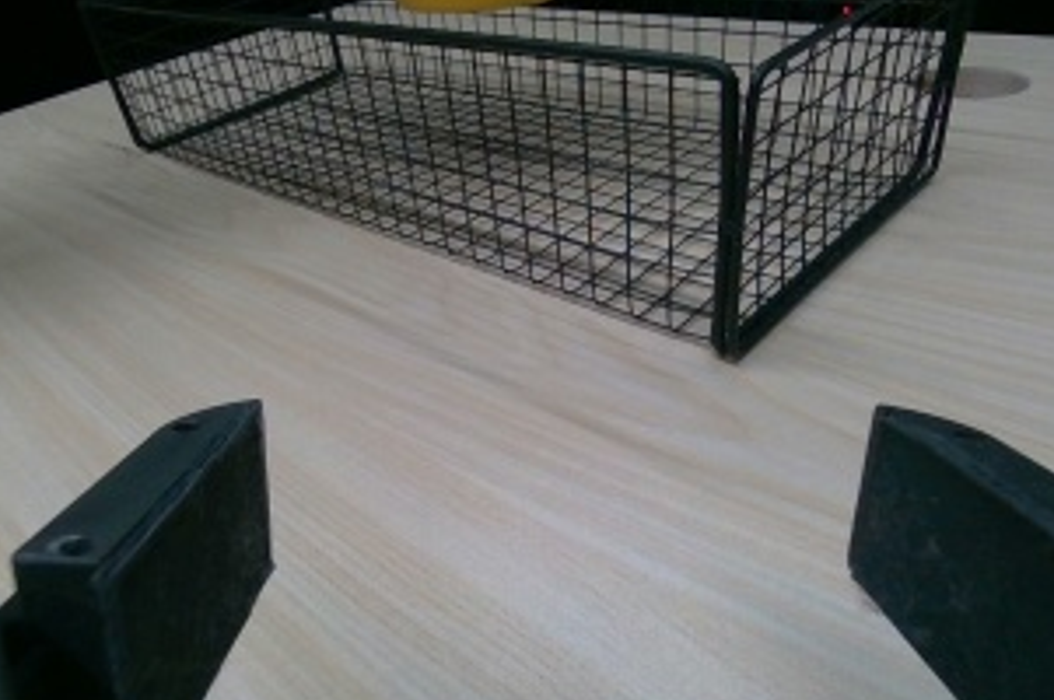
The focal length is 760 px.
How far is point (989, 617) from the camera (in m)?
0.07
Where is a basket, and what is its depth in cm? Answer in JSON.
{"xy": [649, 145], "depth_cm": 34.1}
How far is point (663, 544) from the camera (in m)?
0.16
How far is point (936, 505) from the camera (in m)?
0.08
